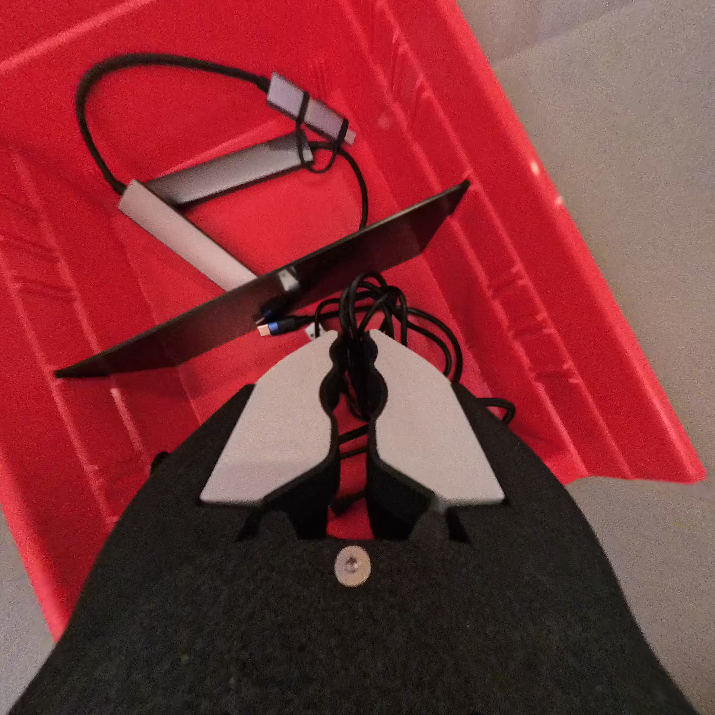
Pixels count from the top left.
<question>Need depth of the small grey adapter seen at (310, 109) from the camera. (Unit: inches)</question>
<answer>Looks like 7.1 in.</answer>
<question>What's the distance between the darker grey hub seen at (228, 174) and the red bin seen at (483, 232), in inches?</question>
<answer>About 6.7 in apart.</answer>
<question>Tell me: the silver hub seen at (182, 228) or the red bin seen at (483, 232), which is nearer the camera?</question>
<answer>That would be the red bin.</answer>
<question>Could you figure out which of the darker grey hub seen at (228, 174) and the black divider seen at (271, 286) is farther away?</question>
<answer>The darker grey hub is the farther one.</answer>
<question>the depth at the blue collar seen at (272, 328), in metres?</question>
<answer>Roughly 0.193 m.</answer>
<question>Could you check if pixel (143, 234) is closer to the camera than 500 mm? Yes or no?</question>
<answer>yes</answer>
